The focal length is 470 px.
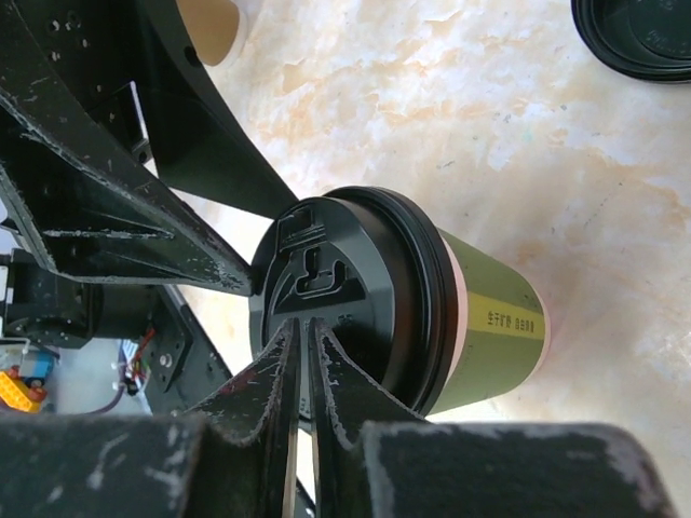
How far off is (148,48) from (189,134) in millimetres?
36

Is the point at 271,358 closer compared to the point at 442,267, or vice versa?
the point at 271,358

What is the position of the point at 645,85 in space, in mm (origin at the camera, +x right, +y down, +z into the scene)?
(130, -75, 209)

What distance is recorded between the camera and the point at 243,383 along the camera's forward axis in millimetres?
91

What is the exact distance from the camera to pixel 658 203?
7.82 inches

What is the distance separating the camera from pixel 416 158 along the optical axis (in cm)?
29.2

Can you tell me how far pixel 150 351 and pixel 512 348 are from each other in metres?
0.42

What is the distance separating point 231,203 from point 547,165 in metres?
0.15

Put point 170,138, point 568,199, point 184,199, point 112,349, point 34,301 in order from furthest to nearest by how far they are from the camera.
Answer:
point 112,349 → point 184,199 → point 34,301 → point 568,199 → point 170,138

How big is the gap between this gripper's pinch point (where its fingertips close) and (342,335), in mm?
13

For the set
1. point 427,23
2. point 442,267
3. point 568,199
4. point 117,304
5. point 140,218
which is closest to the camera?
point 442,267

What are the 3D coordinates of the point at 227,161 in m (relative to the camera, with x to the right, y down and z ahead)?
(-0.052, -0.042, 0.201)

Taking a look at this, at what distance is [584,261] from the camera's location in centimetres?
21.5

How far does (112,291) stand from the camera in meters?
0.47

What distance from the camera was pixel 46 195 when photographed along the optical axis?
0.520ft

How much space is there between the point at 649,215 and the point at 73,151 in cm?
22.0

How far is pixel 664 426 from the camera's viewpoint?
0.19 meters

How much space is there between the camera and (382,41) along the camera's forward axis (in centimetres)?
32.8

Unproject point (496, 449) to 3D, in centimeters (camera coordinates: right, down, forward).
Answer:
(1.1, 1.3, 3.3)

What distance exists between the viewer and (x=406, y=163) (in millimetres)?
296

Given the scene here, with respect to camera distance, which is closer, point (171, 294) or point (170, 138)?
point (170, 138)

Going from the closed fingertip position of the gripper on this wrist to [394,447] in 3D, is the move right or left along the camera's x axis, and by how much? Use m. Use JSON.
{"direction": "right", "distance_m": 0.017}

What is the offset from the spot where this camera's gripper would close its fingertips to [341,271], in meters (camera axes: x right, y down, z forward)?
(0.012, -0.017, 0.003)

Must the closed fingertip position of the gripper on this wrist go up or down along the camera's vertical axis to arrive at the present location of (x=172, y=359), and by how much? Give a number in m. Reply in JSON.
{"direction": "down", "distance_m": 0.079}

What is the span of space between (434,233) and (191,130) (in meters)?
0.12

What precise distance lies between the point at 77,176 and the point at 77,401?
62.3 centimetres

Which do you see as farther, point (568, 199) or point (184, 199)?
point (184, 199)
